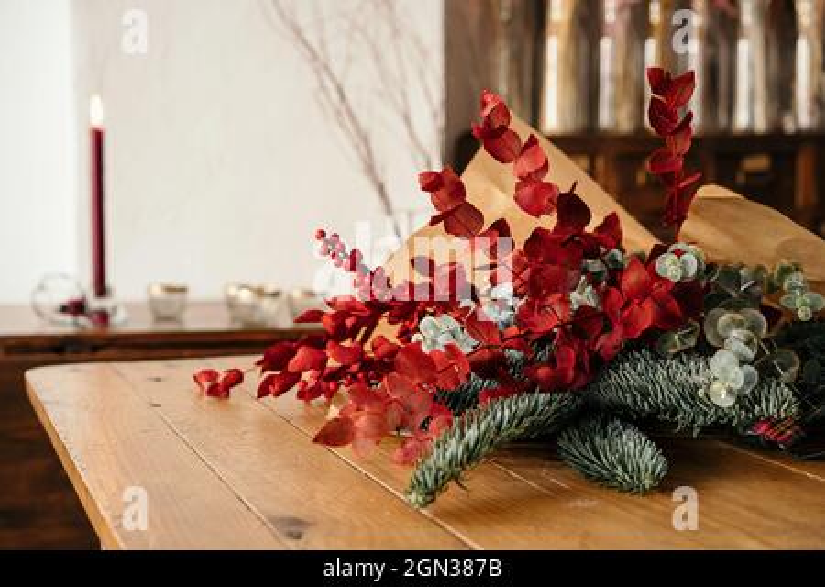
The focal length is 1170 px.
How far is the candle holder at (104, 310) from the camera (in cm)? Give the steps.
Endpoints: (84, 315), (125, 315)
Physical size ≈ 7.0 cm
Size in pixels = 125 − 84 = 41 px
Distance = focal length × physical size ÷ size in pixels = 1170 × 7.0 ÷ 41 = 199.8 cm
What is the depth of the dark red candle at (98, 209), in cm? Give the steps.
Endpoints: (96, 95), (98, 298)
Physical size ≈ 32.7 cm
Size in pixels = √((98 − 96)² + (298 − 95)²) = 203 px
Distance = focal length × physical size ÷ size in pixels = 1170 × 32.7 ÷ 203 = 188.5 cm
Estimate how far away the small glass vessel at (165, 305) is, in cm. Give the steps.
Endpoints: (147, 299), (187, 299)
Physical size ≈ 6.9 cm
Size in pixels = 187 − 147 = 40 px
Distance = focal length × physical size ÷ size in pixels = 1170 × 6.9 ÷ 40 = 201.8 cm
